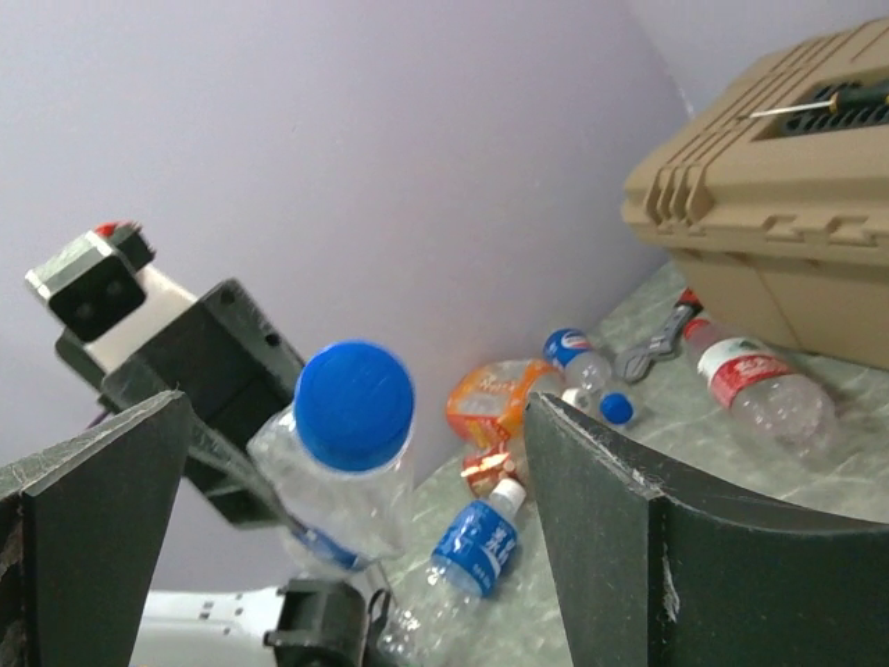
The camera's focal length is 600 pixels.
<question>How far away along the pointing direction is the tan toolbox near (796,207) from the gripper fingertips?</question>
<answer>Around 256 millimeters forward.</answer>
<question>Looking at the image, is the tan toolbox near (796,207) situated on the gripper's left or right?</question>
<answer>Going by the photo, right.</answer>
